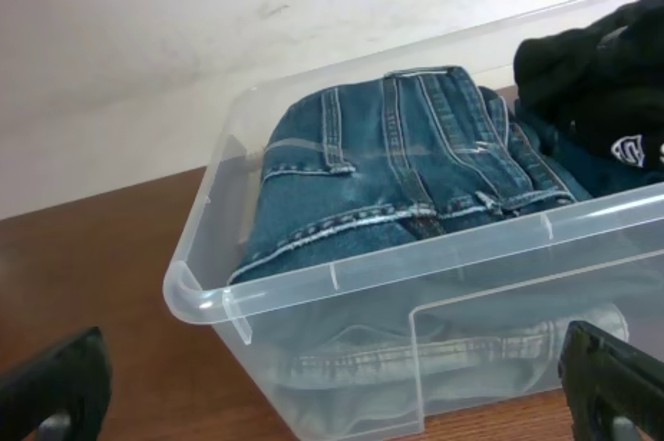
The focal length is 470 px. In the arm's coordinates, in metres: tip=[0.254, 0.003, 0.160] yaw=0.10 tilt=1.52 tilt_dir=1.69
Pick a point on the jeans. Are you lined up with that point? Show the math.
Jeans: pixel (405, 162)
Spot straight below the gripper: below the image
Error right in the image: about 0.025 m
Error up in the image: about 0.181 m
Image right, in the arm's axes = (cos(yaw), sin(yaw)) = (cos(0.10), sin(0.10)) = (0.995, 0.100)
Image up, in the arm's axes = (-sin(yaw), cos(yaw)) = (-0.100, 0.995)
Move = error right * image right + error up * image up = 0.025 * (0.995, 0.100) + 0.181 * (-0.100, 0.995) = (0.007, 0.183) m
Target = tip + move = (0.254, 0.003) + (0.007, 0.183) = (0.261, 0.186) m
Distance to move = sqrt(0.007^2 + 0.183^2) = 0.183 m
Lined up (within 0.02 m)? 0.183 >= 0.02, so no
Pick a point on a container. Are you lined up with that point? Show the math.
Container: pixel (657, 261)
Spot straight below the gripper: below the image
Error right in the image: about 0.122 m
Error up in the image: about 0.093 m
Image right, in the arm's axes = (cos(yaw), sin(yaw)) = (cos(0.10), sin(0.10)) = (0.995, 0.100)
Image up, in the arm's axes = (-sin(yaw), cos(yaw)) = (-0.100, 0.995)
Move = error right * image right + error up * image up = 0.122 * (0.995, 0.100) + 0.093 * (-0.100, 0.995) = (0.112, 0.105) m
Target = tip + move = (0.254, 0.003) + (0.112, 0.105) = (0.366, 0.108) m
Distance to move = sqrt(0.112^2 + 0.105^2) = 0.154 m
Lined up (within 0.02 m)? 0.154 >= 0.02, so no
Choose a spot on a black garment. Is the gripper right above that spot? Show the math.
Black garment: pixel (644, 76)
Spot straight below the gripper: below the image
Error right in the image: about 0.167 m
Error up in the image: about 0.191 m
Image right, in the arm's axes = (cos(yaw), sin(yaw)) = (cos(0.10), sin(0.10)) = (0.995, 0.100)
Image up, in the arm's axes = (-sin(yaw), cos(yaw)) = (-0.100, 0.995)
Move = error right * image right + error up * image up = 0.167 * (0.995, 0.100) + 0.191 * (-0.100, 0.995) = (0.147, 0.207) m
Target = tip + move = (0.254, 0.003) + (0.147, 0.207) = (0.401, 0.210) m
Distance to move = sqrt(0.147^2 + 0.207^2) = 0.254 m
Lined up (within 0.02 m)? 0.254 >= 0.02, so no
